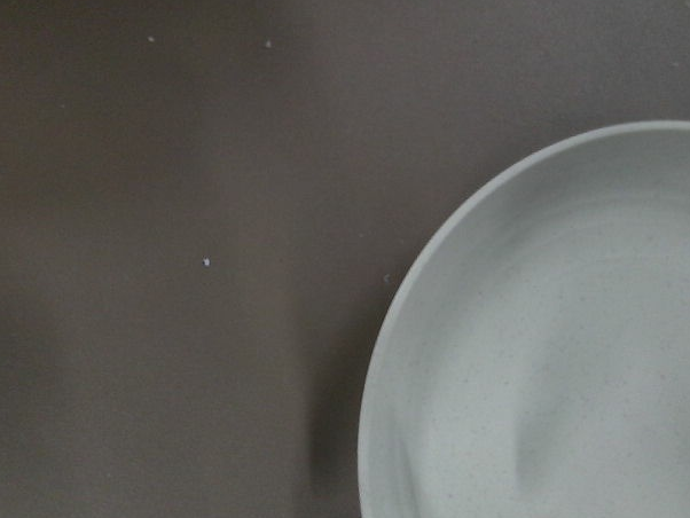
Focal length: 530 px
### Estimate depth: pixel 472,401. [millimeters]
179 mm.

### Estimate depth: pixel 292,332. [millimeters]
179 mm.

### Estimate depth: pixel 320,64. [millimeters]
188 mm.

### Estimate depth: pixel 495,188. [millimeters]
164 mm.

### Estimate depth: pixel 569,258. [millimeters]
185 mm.

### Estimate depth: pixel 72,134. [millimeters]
180 mm.

